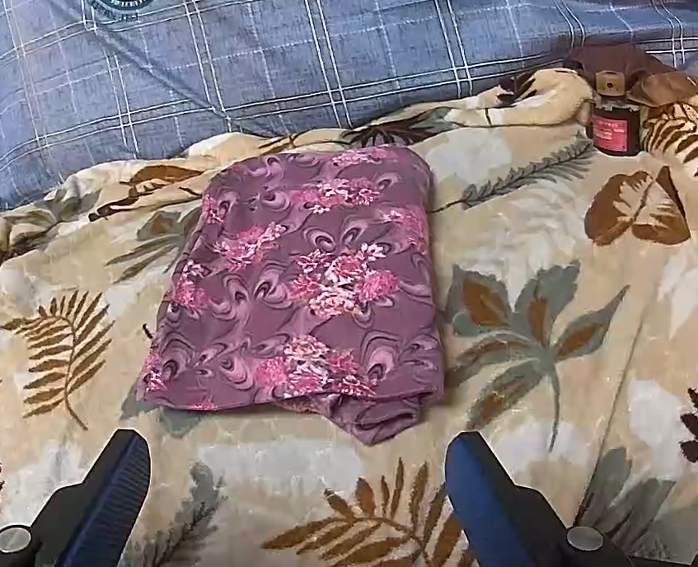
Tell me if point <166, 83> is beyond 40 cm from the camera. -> Yes
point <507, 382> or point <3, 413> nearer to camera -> Point <507, 382>
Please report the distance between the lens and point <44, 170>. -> 63.8 cm
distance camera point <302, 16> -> 55.4 cm
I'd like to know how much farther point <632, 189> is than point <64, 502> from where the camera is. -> 31.0 cm
